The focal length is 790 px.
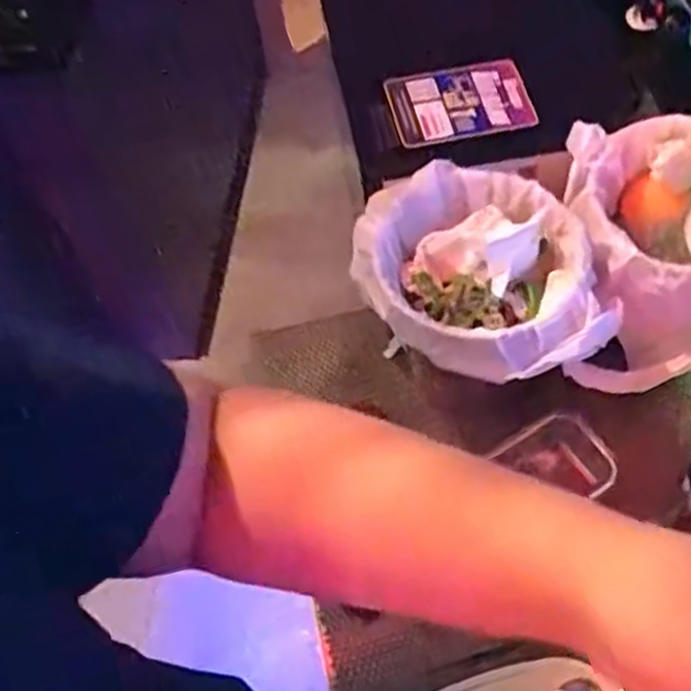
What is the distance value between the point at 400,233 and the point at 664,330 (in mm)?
278

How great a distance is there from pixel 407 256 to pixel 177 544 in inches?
17.14

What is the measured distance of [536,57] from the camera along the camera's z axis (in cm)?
113.2

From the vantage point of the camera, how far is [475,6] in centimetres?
106.0

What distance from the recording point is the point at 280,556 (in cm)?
40.3

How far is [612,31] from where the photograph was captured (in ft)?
3.613

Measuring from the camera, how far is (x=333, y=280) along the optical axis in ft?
6.374

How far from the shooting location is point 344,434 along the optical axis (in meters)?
0.382

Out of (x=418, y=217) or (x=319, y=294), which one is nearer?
(x=418, y=217)

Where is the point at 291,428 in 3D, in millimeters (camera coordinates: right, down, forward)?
(-24, 42, 397)

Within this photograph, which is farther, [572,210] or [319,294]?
[319,294]

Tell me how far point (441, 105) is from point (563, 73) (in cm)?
40.9

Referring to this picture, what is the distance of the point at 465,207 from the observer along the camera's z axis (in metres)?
0.805

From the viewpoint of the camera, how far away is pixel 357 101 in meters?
1.189

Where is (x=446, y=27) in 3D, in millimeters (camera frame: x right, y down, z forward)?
(142, -421, 1080)

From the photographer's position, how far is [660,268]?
2.292 ft

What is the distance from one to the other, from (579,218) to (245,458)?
18.58 inches

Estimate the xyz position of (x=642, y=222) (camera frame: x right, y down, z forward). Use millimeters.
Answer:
(312, -128, 798)

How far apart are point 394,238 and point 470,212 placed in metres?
0.092

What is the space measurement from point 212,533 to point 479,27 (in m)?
0.889
